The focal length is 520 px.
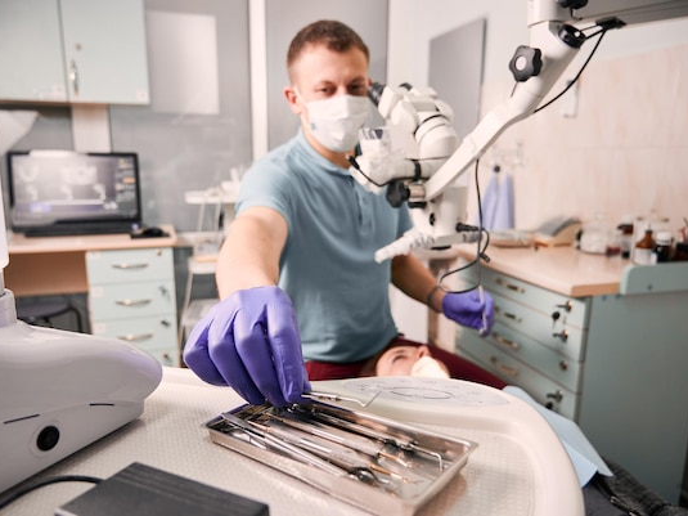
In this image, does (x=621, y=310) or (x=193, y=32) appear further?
(x=193, y=32)

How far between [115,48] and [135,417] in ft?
8.62

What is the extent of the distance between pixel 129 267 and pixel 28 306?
1.58 ft

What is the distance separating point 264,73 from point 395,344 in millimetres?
2334

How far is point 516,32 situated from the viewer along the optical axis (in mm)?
2434

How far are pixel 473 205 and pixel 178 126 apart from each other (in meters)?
1.84

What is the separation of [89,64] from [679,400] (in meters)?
2.98

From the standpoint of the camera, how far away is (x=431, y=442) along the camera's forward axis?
20.6 inches

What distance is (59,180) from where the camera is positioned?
2.80m

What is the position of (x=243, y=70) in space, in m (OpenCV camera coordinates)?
(-0.63, -1.18, 3.25)

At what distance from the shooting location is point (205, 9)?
310 cm

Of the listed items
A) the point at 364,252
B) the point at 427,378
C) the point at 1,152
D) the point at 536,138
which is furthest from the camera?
the point at 1,152

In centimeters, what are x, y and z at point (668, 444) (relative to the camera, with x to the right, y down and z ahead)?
(105, 61, 170)

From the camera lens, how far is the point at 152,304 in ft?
8.80

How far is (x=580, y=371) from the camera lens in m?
1.56

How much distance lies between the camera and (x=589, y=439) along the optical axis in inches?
63.8

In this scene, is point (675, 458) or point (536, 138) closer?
point (675, 458)

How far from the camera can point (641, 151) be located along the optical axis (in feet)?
6.27

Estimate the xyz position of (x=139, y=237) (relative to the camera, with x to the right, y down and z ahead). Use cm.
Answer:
(-108, -11, 272)

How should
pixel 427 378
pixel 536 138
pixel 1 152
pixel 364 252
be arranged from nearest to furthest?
pixel 427 378, pixel 364 252, pixel 536 138, pixel 1 152

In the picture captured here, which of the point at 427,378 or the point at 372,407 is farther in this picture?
the point at 427,378

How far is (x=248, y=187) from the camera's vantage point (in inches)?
50.4

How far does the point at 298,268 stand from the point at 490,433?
2.83 feet
